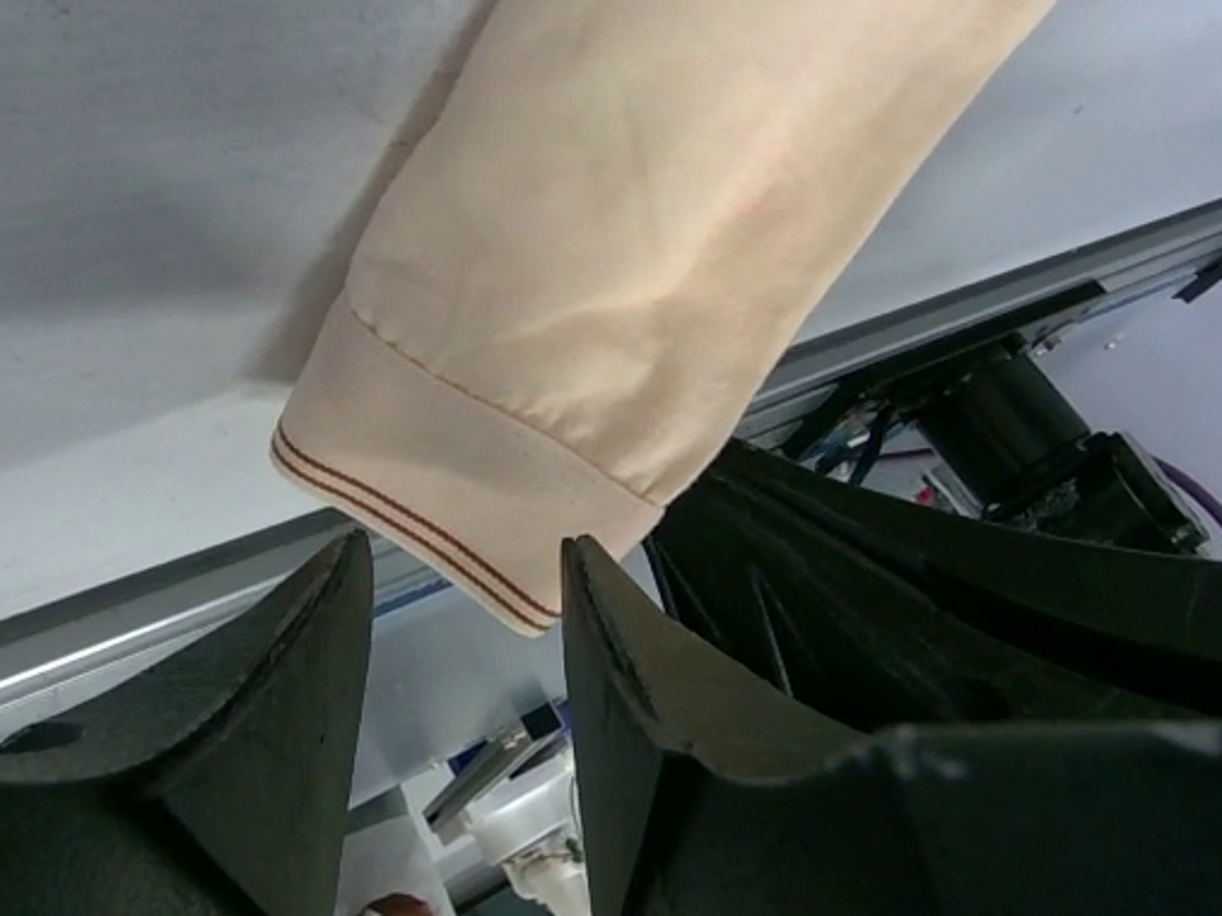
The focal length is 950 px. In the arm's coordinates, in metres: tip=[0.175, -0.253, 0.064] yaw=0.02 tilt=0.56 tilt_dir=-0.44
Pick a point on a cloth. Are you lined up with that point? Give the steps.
Cloth: at (733, 44)
Spot straight below the gripper: (381, 393)
Offset right in the image ≈ 0.062 m
Offset up in the image ≈ 0.046 m
Image right, in the arm's axes = (cos(yaw), sin(yaw)) = (cos(0.02), sin(0.02)) = (1.000, 0.020)
Image up, in the arm's axes = (-sin(yaw), cos(yaw)) = (-0.020, 1.000)
Move = offset right × image right + offset up × image up = 0.062 × (1.000, 0.020) + 0.046 × (-0.020, 1.000) = (0.061, 0.047) m
New position = tip + move = (0.175, -0.253) + (0.061, 0.047) = (0.236, -0.206) m
Length of the move = √(0.061² + 0.047²) = 0.077 m
Lined up (within 0.02 m)? 0.077 ≥ 0.02, so no
